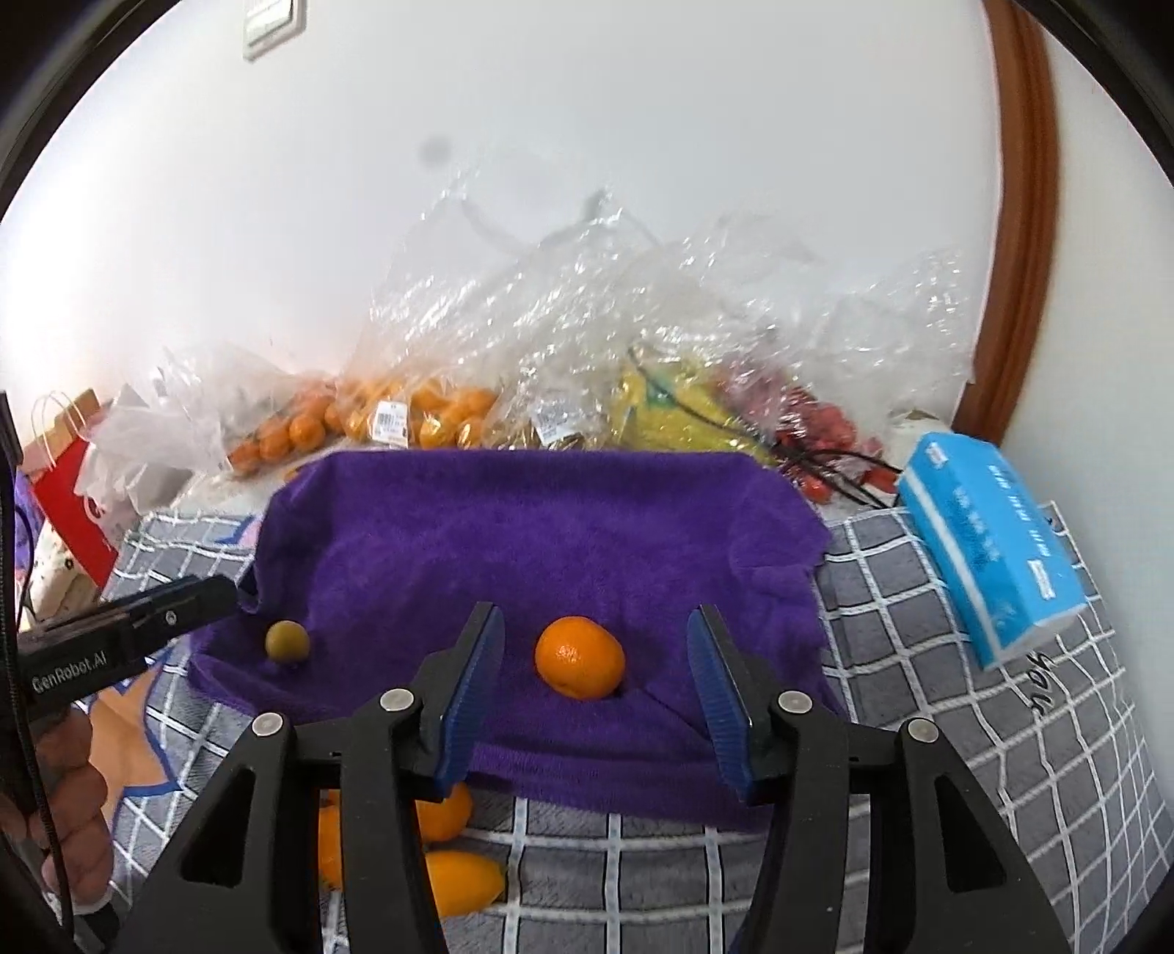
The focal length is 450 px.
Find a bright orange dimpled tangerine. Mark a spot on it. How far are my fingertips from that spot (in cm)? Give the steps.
Where the fingertips would meet: pixel (598, 624), depth: about 12.9 cm
Bright orange dimpled tangerine: pixel (577, 654), depth: about 18.9 cm
Forward = object depth - fingertip depth = 18.9 - 12.9 = 6.0 cm
Right of the fingertips: about -0.9 cm
Down from the fingertips: about 3.1 cm
Straight-line distance = sqrt(forward^2 + right^2 + down^2) = sqrt(6.0^2 + (-0.9)^2 + 3.1^2) = 6.8 cm
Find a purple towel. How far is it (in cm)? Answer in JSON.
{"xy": [376, 551], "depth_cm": 28.8}
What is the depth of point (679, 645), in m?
0.23
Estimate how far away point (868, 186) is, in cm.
29.3
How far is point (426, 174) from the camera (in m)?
0.32
